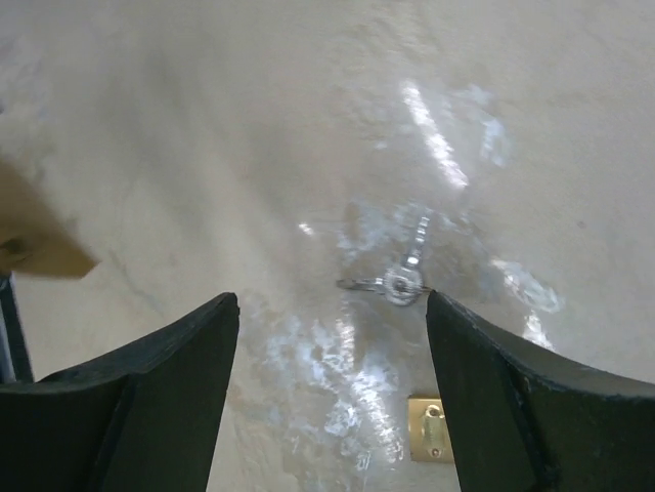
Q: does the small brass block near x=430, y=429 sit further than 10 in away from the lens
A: No
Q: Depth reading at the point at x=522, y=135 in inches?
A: About 7.7 in from the camera.
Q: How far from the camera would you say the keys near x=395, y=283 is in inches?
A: I'd say 8.3 in.
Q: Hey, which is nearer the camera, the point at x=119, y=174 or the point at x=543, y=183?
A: That would be the point at x=543, y=183.
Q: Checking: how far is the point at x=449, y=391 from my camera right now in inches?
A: Maybe 4.7 in.
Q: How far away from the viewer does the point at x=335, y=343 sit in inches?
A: I'd estimate 8.6 in.
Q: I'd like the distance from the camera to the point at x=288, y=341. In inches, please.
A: The camera is 8.9 in from the point at x=288, y=341.
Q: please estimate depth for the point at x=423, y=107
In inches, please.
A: 8.4 in, roughly.
